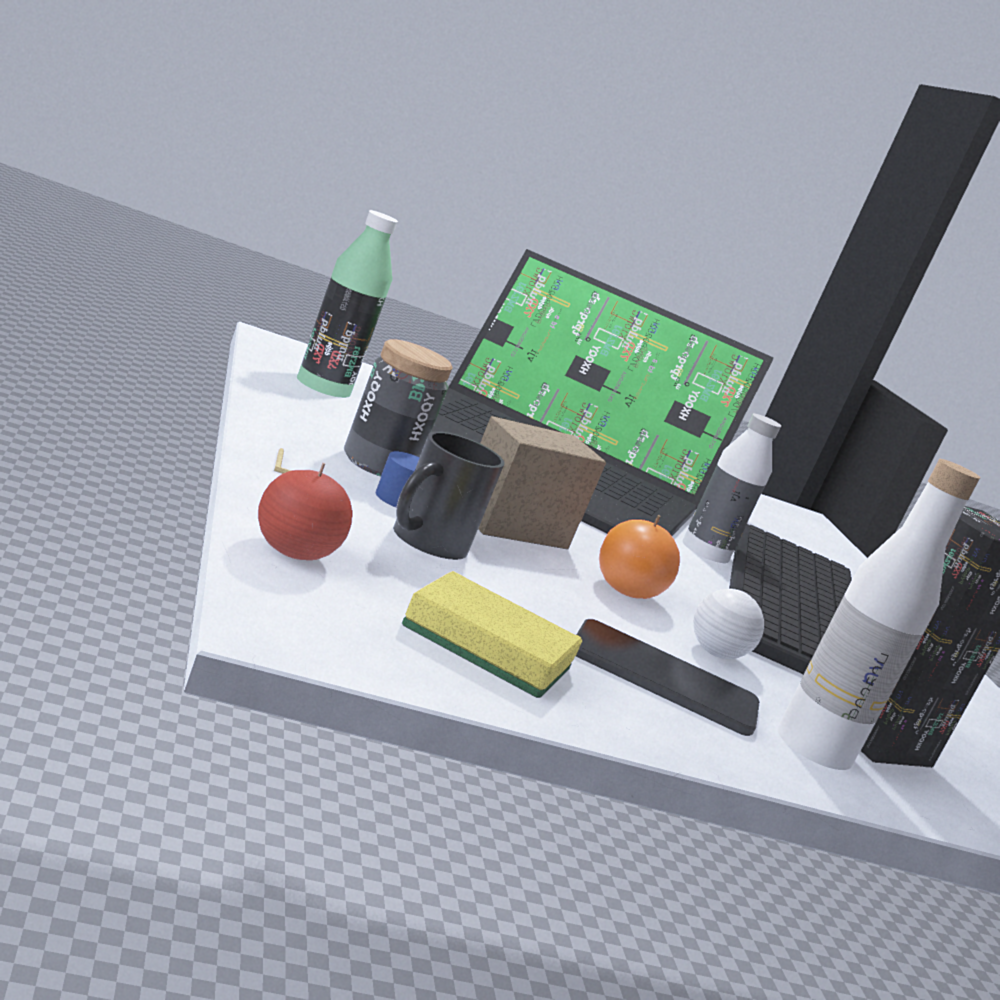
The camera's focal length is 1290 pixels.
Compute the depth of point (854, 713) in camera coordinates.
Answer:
approximately 36.0in
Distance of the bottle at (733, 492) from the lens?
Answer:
approximately 50.2in
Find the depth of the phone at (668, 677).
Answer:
approximately 37.4in
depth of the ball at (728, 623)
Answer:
approximately 40.2in
